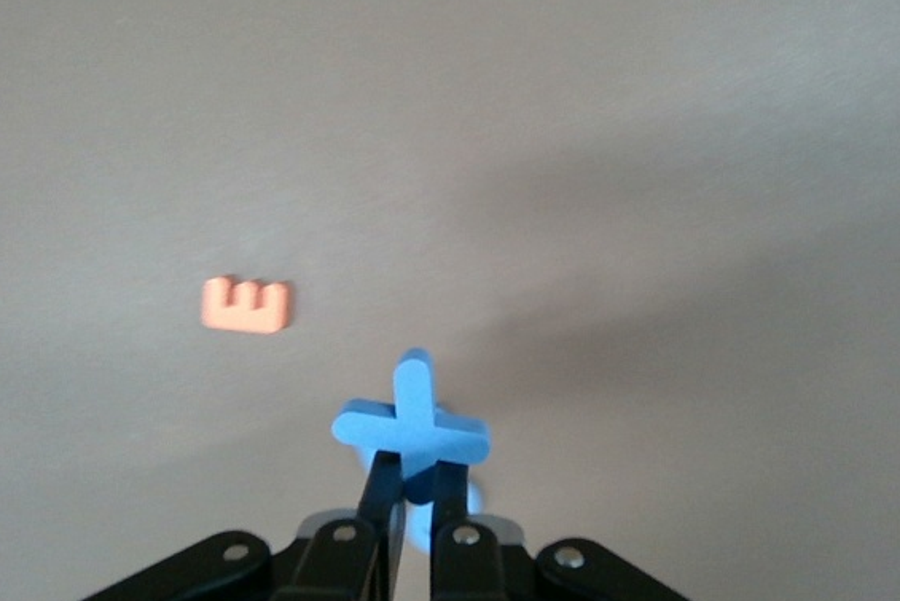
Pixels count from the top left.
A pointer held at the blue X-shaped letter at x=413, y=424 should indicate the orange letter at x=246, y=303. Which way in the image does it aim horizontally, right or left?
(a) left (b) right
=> (a)
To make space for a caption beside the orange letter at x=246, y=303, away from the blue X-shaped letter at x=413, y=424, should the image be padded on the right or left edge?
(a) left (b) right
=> (a)
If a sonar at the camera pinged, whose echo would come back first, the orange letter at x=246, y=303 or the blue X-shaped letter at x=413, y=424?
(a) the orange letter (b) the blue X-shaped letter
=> (b)
